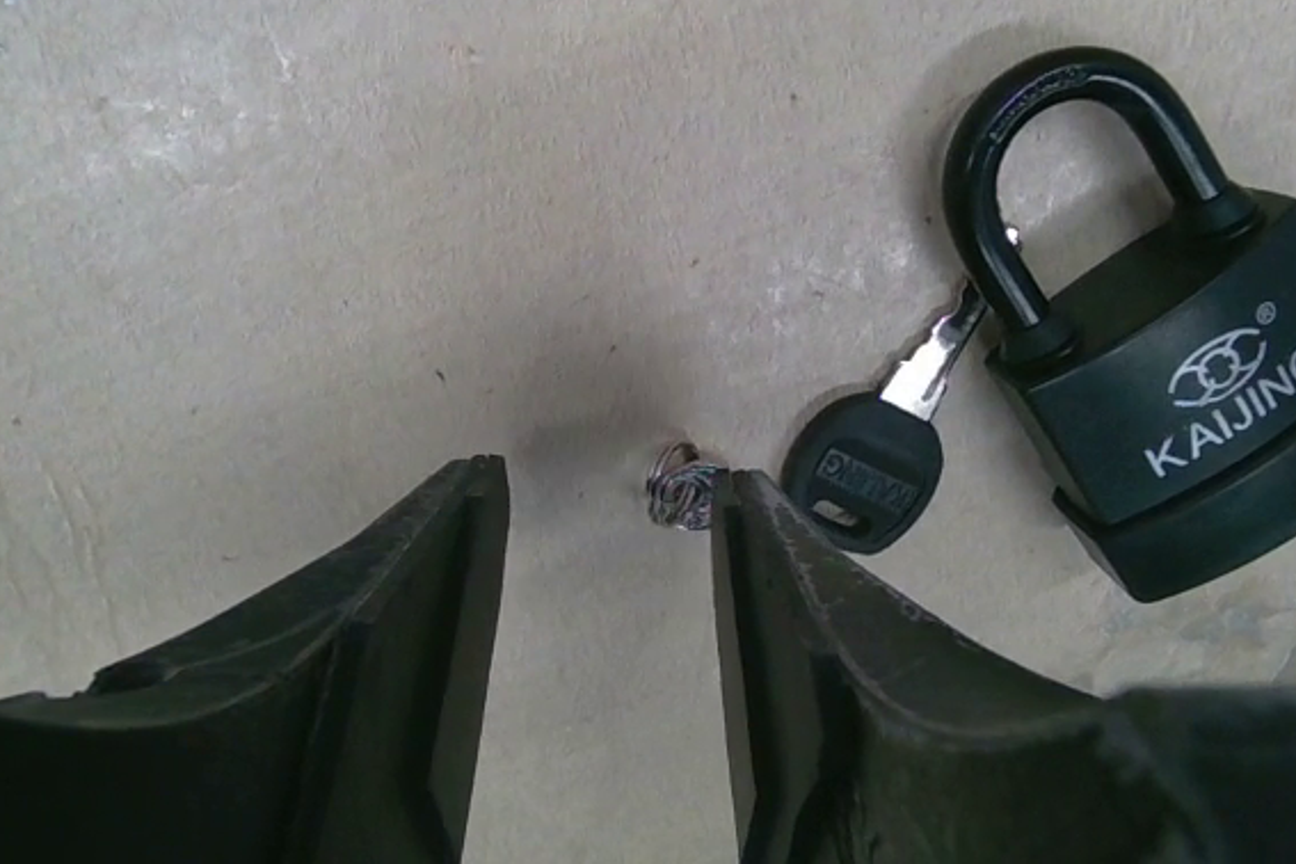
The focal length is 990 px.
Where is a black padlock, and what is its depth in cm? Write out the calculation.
Pixel: (1205, 389)
Endpoints: (1008, 71), (1291, 538)
Span in pixels = √((1291 - 1008)² + (538 - 71)²) = 546 px
Real span ≈ 8.8 cm
Depth = focal length × real span / span in pixels = 990 × 8.8 / 546 = 16.0 cm
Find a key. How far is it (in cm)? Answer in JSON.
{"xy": [862, 462], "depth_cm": 17.1}
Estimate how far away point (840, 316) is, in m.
0.168
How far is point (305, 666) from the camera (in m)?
0.074
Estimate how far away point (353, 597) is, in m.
0.090
